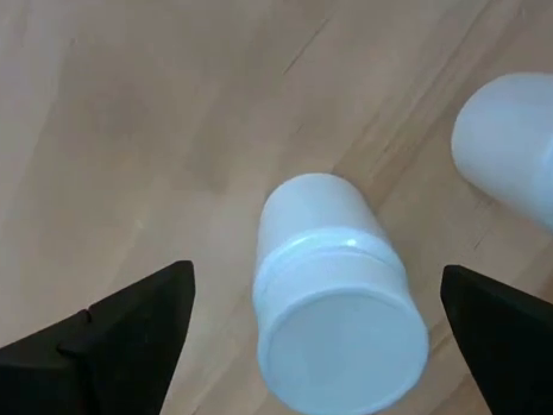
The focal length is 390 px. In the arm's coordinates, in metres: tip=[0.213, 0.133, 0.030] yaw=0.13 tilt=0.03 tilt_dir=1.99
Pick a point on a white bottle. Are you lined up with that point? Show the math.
White bottle: at (343, 344)
Going straight down, the gripper lands at: (324, 284)
Error right in the image ≈ 0.001 m
Error up in the image ≈ 0.006 m (measured in the arm's xy plane; from this camera angle, the point appears below the landing spot)
Image right, in the arm's axes = (cos(yaw), sin(yaw)) = (cos(0.13), sin(0.13)) = (0.992, 0.130)
Image up, in the arm's axes = (-sin(yaw), cos(yaw)) = (-0.130, 0.992)
Move = error right × image right + error up × image up = 0.001 × (0.992, 0.130) + 0.006 × (-0.130, 0.992) = (0.000, 0.006) m
New position = tip + move = (0.213, 0.133) + (0.000, 0.006) = (0.213, 0.139) m
Distance to move = √(0.000² + 0.006²) = 0.006 m
Lined up (within 0.02 m)? 0.006 < 0.02, so yes
